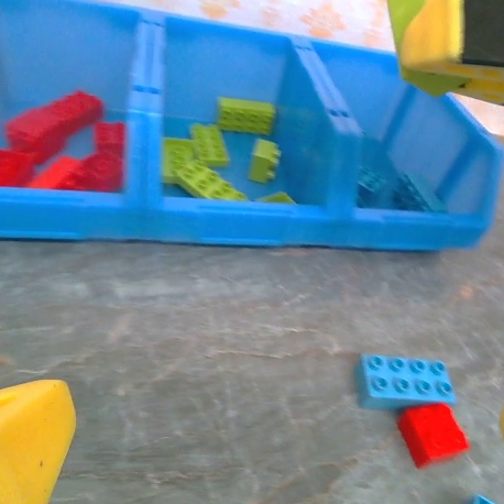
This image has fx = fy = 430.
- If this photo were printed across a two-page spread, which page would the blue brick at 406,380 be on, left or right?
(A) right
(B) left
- (A) right
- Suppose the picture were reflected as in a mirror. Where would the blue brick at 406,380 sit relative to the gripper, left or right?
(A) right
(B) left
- (B) left
